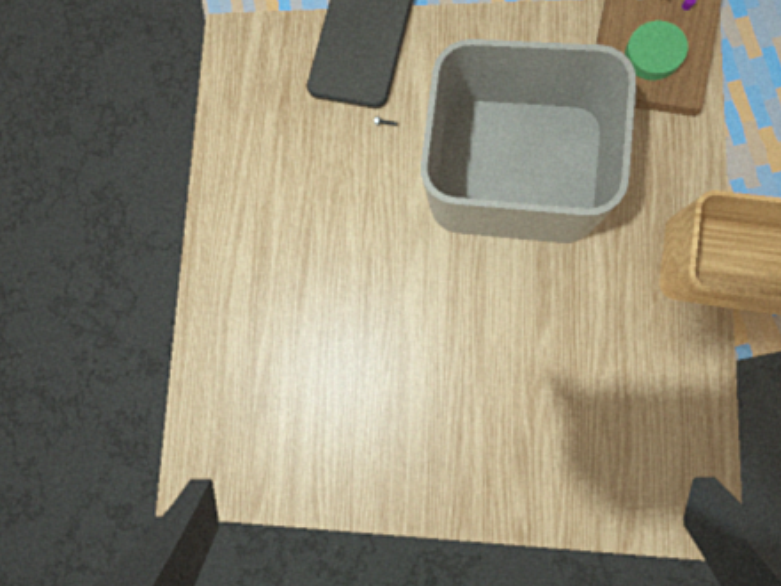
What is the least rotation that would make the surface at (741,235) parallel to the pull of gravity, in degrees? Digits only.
90
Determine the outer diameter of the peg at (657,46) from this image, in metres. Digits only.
0.043
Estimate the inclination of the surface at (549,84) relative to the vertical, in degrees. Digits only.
0
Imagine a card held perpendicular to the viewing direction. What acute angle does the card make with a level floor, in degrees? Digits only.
11
